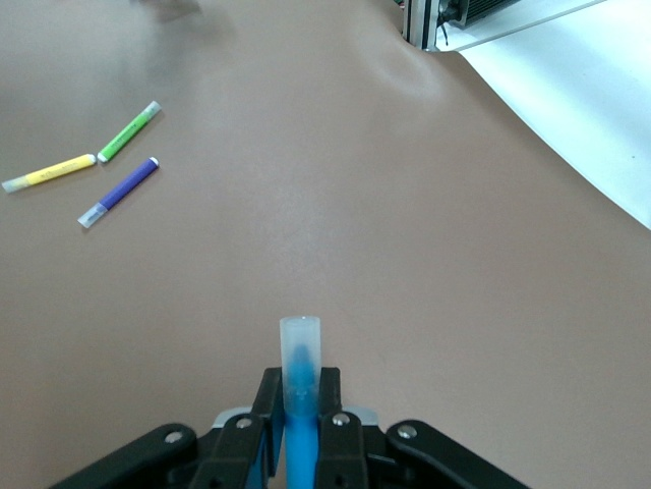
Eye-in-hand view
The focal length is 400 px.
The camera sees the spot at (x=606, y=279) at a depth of 394 mm.
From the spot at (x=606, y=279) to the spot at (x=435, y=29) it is 462 mm.
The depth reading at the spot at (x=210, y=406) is 373 mm.
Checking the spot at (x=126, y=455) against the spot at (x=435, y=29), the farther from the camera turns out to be the spot at (x=435, y=29).
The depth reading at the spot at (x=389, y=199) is 484 mm.
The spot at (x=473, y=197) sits 471 mm from the camera.
